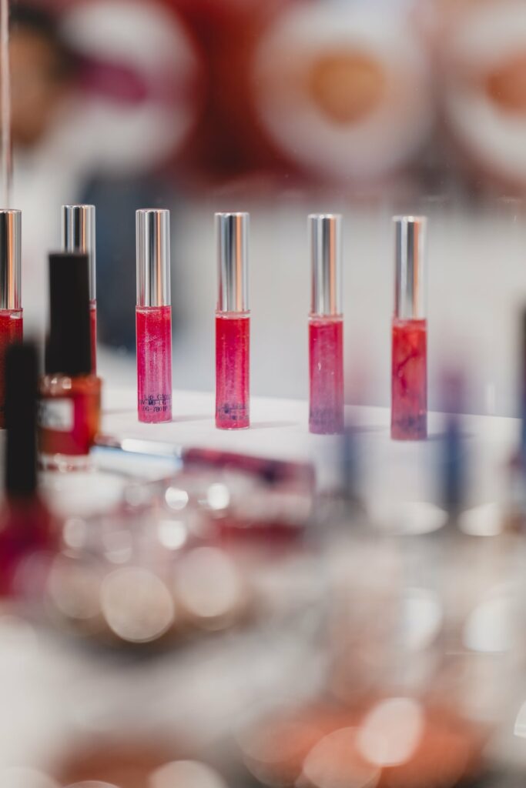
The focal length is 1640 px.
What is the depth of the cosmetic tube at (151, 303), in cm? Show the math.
Endpoints: (154, 209), (154, 423)
Physical span ≈ 9.5 cm
Span in pixels = 423 - 209 = 214 px
Depth = focal length * physical span / span in pixels = 1640 * 9.5 / 214 = 72.8 cm
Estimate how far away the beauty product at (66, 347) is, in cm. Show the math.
Endpoints: (70, 253), (70, 469)
Physical span ≈ 8.4 cm
Span in pixels = 469 - 253 = 216 px
Depth = focal length * physical span / span in pixels = 1640 * 8.4 / 216 = 63.8 cm
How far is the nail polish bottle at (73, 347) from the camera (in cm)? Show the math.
Endpoints: (78, 253), (67, 467)
Physical span ≈ 8.3 cm
Span in pixels = sqrt((78 - 67)^2 + (467 - 253)^2) = 214 px
Depth = focal length * physical span / span in pixels = 1640 * 8.3 / 214 = 63.6 cm
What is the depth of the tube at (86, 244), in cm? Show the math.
Endpoints: (89, 204), (92, 373)
Physical span ≈ 7.7 cm
Span in pixels = sqrt((92 - 89)^2 + (373 - 204)^2) = 169 px
Depth = focal length * physical span / span in pixels = 1640 * 7.7 / 169 = 74.7 cm
